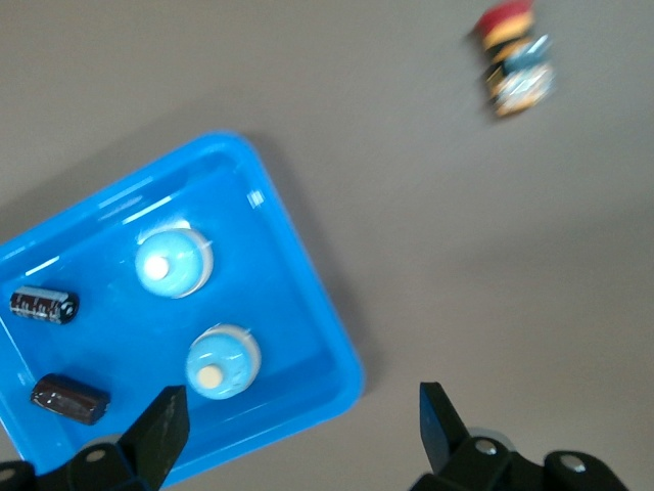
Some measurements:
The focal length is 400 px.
Give me the range from the camera to point (184, 443). I need it in inches. 6 inches
Please give distance of the tray located at (328, 308) from the bells located at (174, 263). I need it in inches. 5 inches
Is the tray located at (328, 308) in excess of 30 inches from the lens? Reply YES or NO. NO
Report the point-to-point distance between point (472, 42) and the capacitors located at (44, 305). I need it in inches. 17 inches
What's the depth of point (28, 149) in this frame, in inches? 14 inches
How far from the camera would you say the capacitors located at (44, 305) is, in inches? 14 inches
